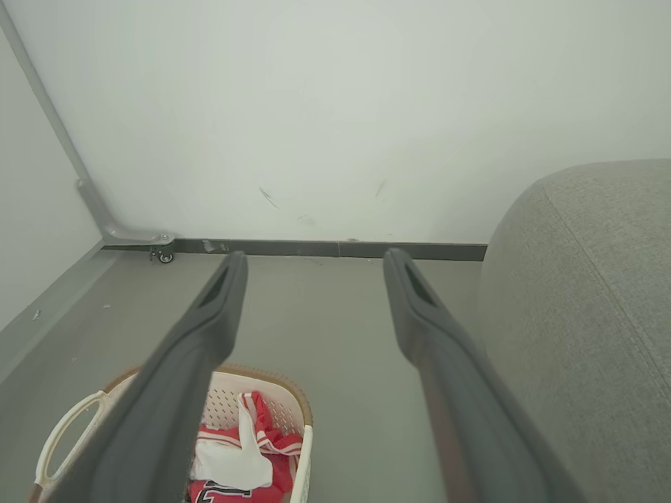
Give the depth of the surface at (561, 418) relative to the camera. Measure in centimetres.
27.7

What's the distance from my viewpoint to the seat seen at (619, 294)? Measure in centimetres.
27.9

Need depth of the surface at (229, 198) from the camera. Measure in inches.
32.9

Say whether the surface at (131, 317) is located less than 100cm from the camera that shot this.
yep

